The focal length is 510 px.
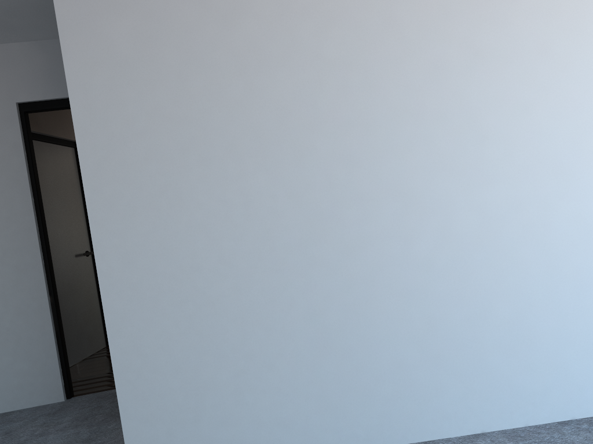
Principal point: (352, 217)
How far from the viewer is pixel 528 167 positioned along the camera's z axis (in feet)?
7.16

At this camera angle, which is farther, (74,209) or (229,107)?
(74,209)

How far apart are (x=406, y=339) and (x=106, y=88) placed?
167cm

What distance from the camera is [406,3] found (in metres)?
2.16

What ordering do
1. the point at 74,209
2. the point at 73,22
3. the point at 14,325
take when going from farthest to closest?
the point at 74,209 → the point at 14,325 → the point at 73,22

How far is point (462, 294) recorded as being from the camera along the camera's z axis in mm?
2195

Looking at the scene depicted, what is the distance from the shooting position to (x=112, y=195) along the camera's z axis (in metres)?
2.18

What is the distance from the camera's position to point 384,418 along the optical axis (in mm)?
2206

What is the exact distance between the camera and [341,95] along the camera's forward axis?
2.17 meters

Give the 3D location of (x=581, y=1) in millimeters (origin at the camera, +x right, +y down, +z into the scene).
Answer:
(973, -918, 2167)

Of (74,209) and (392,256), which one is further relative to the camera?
(74,209)

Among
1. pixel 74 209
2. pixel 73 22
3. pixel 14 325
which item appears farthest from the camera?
pixel 74 209

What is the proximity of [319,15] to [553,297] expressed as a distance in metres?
1.57

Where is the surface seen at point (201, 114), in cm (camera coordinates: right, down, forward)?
(-64, -44, 217)

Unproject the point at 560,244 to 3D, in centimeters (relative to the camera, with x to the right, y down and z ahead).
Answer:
(89, 12, 219)

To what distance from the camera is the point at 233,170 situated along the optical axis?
7.15 ft

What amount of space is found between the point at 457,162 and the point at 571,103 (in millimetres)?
550

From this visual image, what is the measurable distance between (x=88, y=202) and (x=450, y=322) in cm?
164

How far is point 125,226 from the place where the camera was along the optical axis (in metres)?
2.18

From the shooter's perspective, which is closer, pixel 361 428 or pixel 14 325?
pixel 361 428

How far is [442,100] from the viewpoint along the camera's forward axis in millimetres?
2173

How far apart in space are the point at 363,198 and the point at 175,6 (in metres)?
1.14

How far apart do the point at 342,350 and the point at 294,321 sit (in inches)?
9.5
